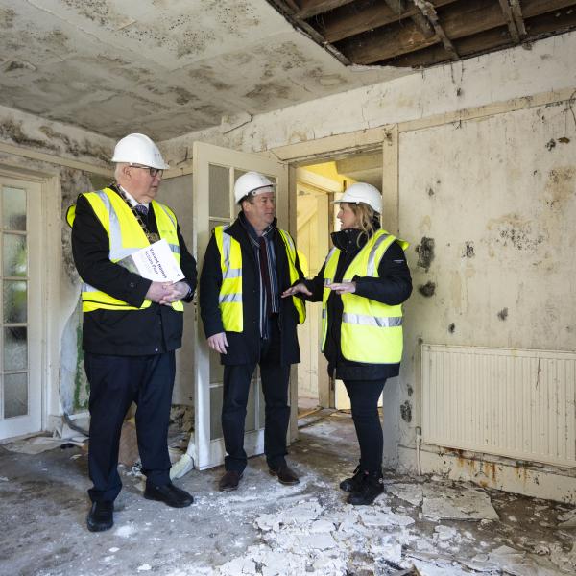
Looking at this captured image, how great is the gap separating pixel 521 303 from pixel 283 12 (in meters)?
1.86

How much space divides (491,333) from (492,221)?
60 cm

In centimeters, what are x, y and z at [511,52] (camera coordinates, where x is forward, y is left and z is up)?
(263, -117, 124)

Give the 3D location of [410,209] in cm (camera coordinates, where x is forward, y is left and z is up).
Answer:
(293, -72, 46)

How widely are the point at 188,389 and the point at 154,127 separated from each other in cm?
212

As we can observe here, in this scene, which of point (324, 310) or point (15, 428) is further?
point (15, 428)

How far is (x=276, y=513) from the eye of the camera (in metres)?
2.34

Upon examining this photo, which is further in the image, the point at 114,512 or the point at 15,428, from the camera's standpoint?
the point at 15,428

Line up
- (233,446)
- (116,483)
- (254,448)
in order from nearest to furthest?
(116,483), (233,446), (254,448)

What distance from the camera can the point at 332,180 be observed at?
4613 mm

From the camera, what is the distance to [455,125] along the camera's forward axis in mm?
2785

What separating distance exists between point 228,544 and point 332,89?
103 inches

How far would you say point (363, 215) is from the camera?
2.56 meters

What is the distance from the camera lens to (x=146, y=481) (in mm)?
2551

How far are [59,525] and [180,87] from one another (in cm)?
255

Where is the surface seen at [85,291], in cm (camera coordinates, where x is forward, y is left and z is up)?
(222, 90, -1)

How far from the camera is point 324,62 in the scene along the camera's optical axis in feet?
9.22

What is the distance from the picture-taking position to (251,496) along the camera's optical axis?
8.32ft

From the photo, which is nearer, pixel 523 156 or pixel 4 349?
pixel 523 156

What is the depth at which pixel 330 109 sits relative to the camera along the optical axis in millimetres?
3277

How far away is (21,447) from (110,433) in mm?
1626

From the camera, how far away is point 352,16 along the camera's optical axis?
2441 millimetres

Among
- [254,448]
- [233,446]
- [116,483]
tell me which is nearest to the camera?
[116,483]
